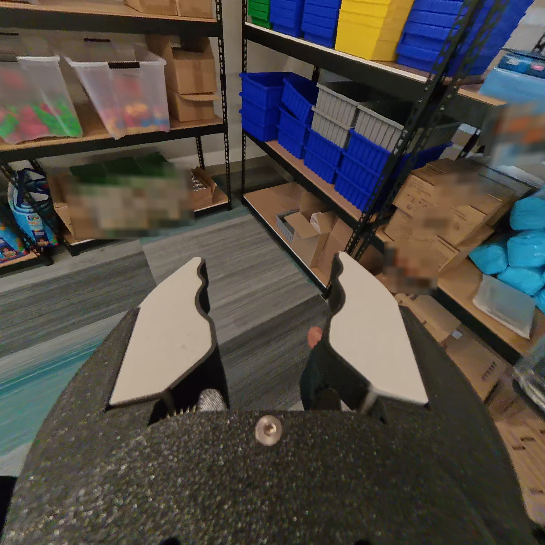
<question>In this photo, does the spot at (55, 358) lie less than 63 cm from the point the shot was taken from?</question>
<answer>No</answer>
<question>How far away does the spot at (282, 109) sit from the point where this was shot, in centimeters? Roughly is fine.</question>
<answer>133 cm</answer>
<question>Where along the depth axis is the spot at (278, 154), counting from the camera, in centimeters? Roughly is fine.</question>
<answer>142 cm</answer>
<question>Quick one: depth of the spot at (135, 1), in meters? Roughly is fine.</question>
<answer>1.05 m</answer>
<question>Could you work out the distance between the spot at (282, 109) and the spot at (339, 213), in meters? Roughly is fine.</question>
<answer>0.72 m</answer>
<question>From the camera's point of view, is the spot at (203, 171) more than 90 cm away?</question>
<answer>Yes</answer>
